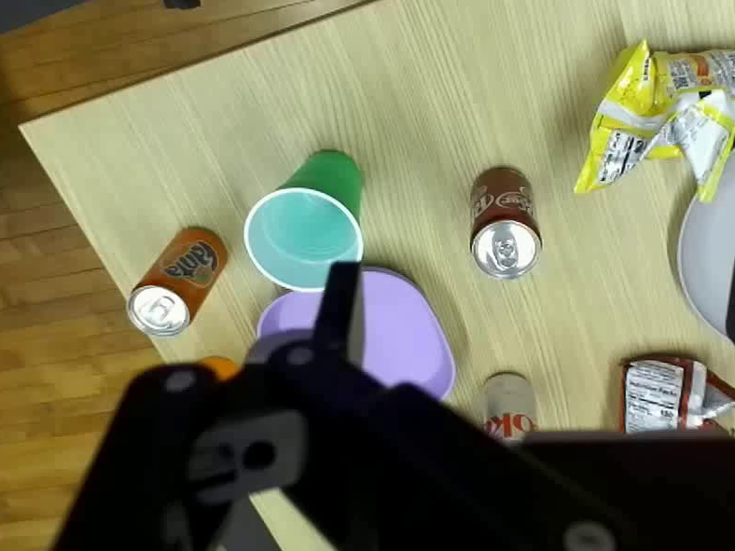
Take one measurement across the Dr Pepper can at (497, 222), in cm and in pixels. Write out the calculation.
Actual span: about 5.1 cm
Edges: (472, 222), (536, 222)
Span in pixels = 536 - 472 = 64 px
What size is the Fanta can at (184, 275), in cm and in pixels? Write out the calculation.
Actual span: about 11.4 cm
Edges: (143, 331), (216, 233)
Span in pixels = sqrt((216 - 143)^2 + (331 - 233)^2) = 122 px
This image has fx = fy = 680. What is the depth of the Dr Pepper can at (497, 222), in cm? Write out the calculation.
Distance = focal length * actual span / span in pixels = 680 * 5.1 / 64 = 54.2 cm
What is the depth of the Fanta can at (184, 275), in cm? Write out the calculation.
Distance = focal length * actual span / span in pixels = 680 * 11.4 / 122 = 63.5 cm
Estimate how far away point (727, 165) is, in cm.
59.4
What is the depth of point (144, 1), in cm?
133.1
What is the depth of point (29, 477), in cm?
194.5
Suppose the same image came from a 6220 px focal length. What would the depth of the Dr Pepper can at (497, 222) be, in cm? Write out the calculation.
Distance = focal length * actual span / span in pixels = 6220 * 5.1 / 64 = 495.7 cm
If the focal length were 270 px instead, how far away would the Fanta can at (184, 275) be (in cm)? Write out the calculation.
Distance = focal length * actual span / span in pixels = 270 * 11.4 / 122 = 25.2 cm
